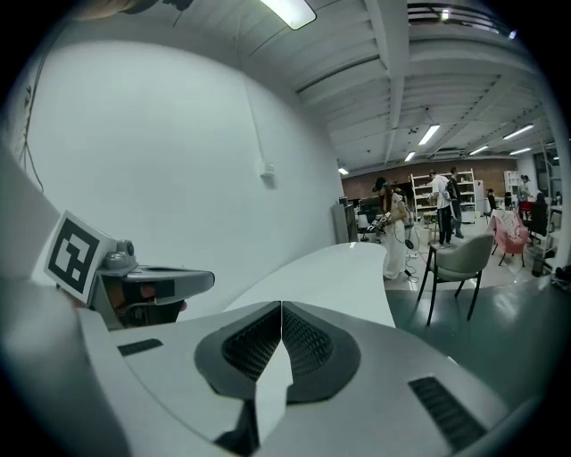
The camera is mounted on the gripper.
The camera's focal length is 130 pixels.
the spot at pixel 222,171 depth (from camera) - 0.540 metres
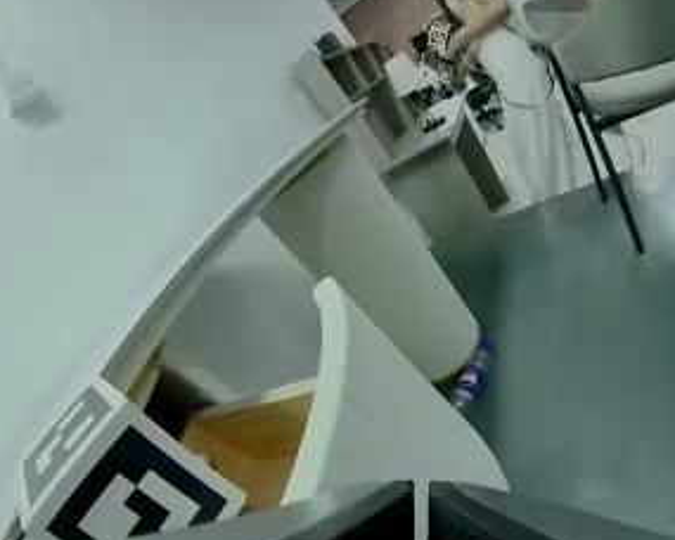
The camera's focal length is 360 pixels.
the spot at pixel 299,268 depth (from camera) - 1.252 metres
